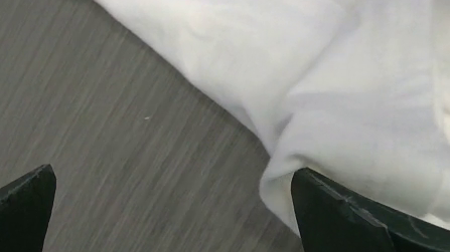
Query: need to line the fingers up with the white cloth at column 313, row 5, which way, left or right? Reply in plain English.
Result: Relative to the end effector, the white cloth at column 313, row 5 falls on the right.
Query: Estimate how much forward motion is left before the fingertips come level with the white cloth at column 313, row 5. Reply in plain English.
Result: Ignoring sideways offset, the white cloth at column 313, row 5 is ahead of the fingertips along the gripper's pointing direction by 10.6 centimetres.
